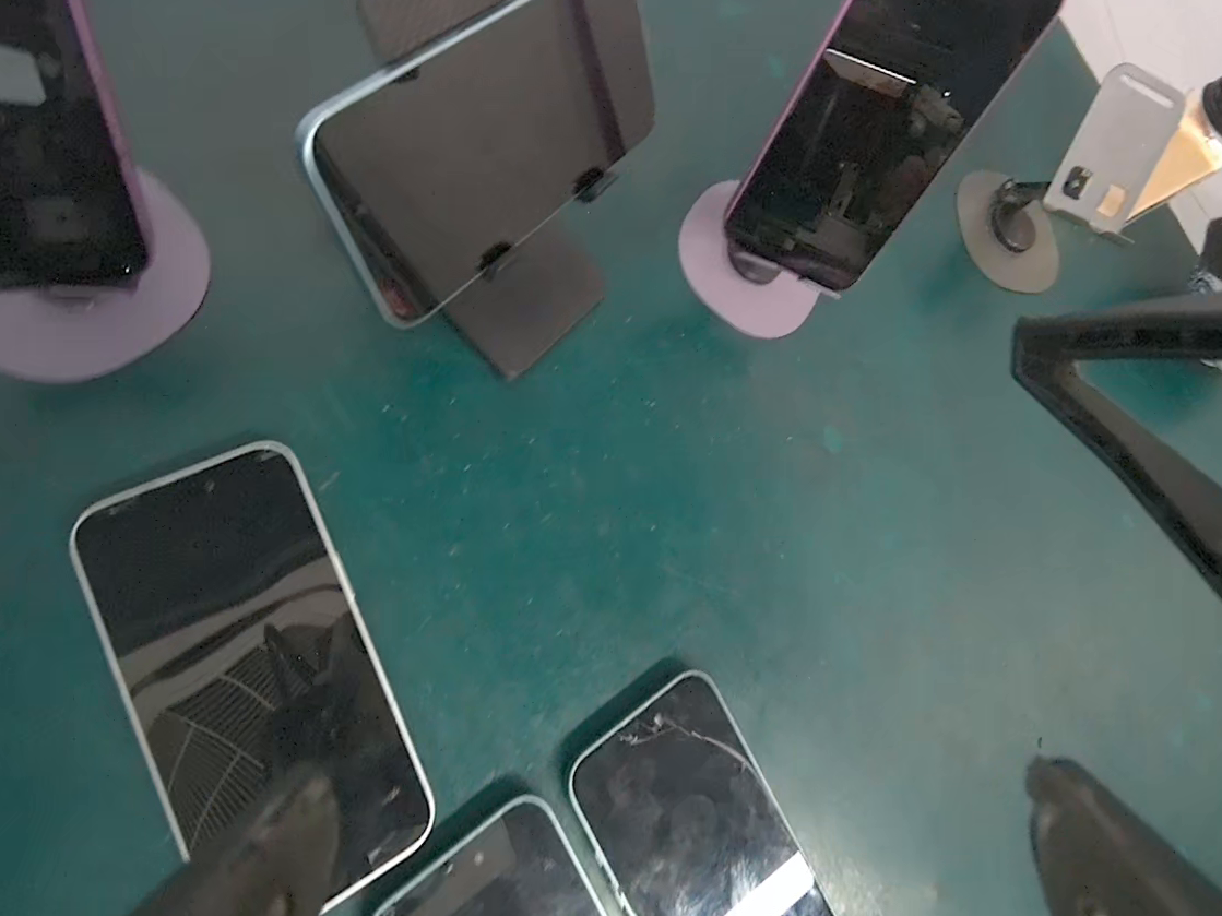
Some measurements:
Give me the width of the blue-edged phone, please. Give it in cm. Just the number. 7.1
What's the distance to the empty grey stand @ 1108,149 from the camera position? Give it in cm. Just the number. 41.3
What's the camera depth reading for the black stand @ 541,312? Give it in cm. Just the number. 33.6
